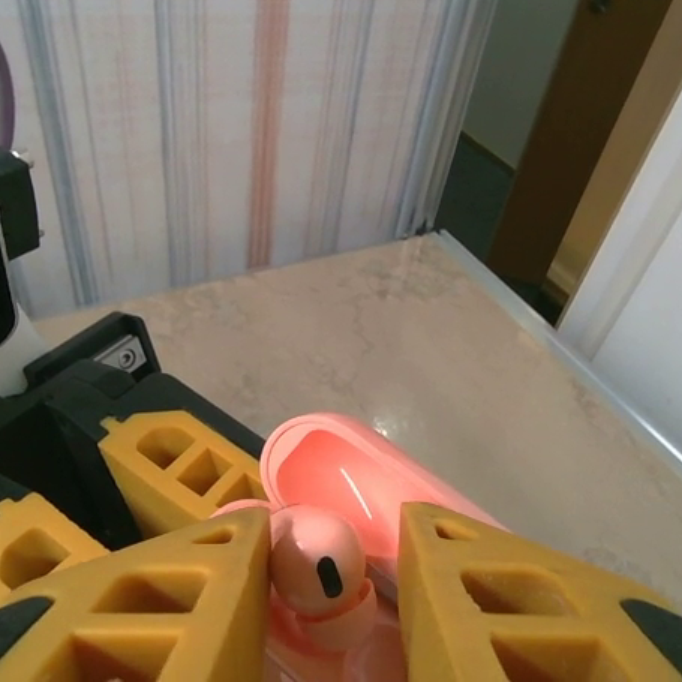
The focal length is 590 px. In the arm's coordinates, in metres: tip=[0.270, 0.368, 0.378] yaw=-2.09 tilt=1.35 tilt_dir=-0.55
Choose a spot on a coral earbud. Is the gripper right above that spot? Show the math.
Coral earbud: pixel (320, 559)
Going straight down, the gripper lands at: (336, 531)
Error right in the picture: about -0.003 m
Error up in the picture: about -0.006 m
Picture right, in the arm's axes = (cos(yaw), sin(yaw)) = (cos(-2.09), sin(-2.09)) = (-0.496, -0.868)
Picture up, in the arm's axes = (-sin(yaw), cos(yaw)) = (0.868, -0.496)
Move = error right * picture right + error up * picture up = -0.003 * (-0.496, -0.868) + (-0.006) * (0.868, -0.496) = (-0.004, 0.006) m
Goal = tip + move = (0.270, 0.368) + (-0.004, 0.006) = (0.266, 0.374) m
Length of the move = sqrt((-0.004)^2 + 0.006^2) = 0.007 m
Lined up (within 0.02 m)? 0.007 < 0.02, so yes
